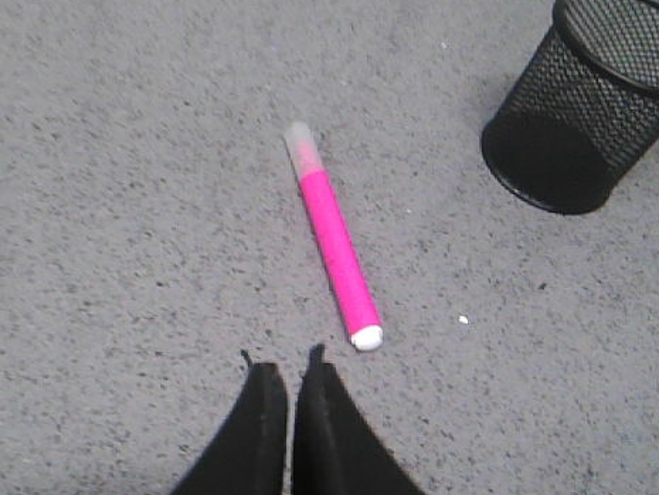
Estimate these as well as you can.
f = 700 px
**The spot at pixel (92, 420) and the spot at pixel (432, 102): which one is nearer to the camera?**
spot at pixel (92, 420)

**The spot at pixel (244, 244) and the spot at pixel (370, 36): which one is nearer to the camera?**
spot at pixel (244, 244)

**Depth of the spot at pixel (244, 251) from the viewer in inches? Just the number.**
13.1

**What distance is there between the spot at pixel (92, 420) and the spot at pixel (318, 190) in inches? Just the number.**
5.9

